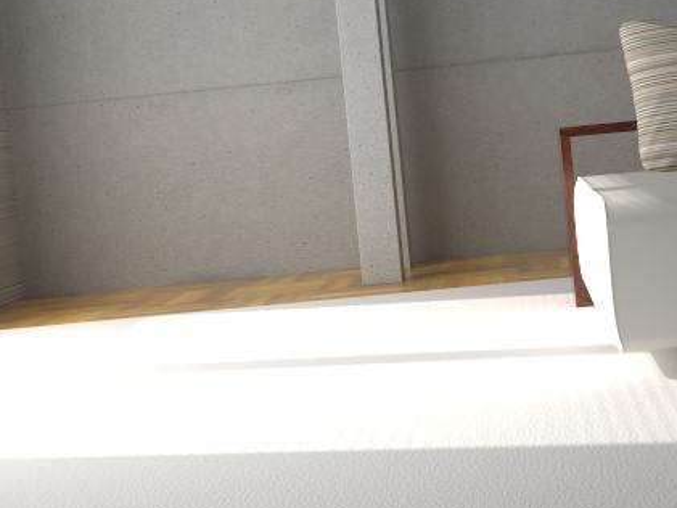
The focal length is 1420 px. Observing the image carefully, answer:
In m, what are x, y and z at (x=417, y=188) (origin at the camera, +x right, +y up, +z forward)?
(0.45, 0.37, 8.07)

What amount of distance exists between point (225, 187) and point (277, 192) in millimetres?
296

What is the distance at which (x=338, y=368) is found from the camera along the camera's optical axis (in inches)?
190

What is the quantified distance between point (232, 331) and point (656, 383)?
2417mm

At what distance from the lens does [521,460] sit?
3319 mm

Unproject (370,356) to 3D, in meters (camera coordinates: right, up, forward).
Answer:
(0.11, -0.35, 5.02)

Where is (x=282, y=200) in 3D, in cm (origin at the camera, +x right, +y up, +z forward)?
(-32, 31, 817)

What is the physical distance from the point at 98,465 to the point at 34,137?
15.8ft

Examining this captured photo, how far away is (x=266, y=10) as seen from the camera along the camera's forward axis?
26.5 feet

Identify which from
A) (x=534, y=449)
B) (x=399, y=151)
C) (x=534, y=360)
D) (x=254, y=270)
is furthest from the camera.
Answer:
(x=254, y=270)

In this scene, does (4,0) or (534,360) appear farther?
(4,0)

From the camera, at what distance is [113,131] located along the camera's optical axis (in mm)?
8237

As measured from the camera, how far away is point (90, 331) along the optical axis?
21.4ft

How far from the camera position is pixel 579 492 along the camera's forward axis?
299 cm

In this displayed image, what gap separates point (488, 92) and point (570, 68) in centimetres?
48

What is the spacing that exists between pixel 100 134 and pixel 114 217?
486mm

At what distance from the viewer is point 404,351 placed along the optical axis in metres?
5.05

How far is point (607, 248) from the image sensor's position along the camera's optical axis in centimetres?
403

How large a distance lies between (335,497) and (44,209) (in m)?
5.47

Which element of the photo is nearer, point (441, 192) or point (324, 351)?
point (324, 351)

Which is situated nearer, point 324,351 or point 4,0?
point 324,351

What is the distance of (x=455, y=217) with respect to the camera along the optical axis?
806 centimetres

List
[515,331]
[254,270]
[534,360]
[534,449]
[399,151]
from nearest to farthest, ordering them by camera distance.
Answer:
1. [534,449]
2. [534,360]
3. [515,331]
4. [399,151]
5. [254,270]
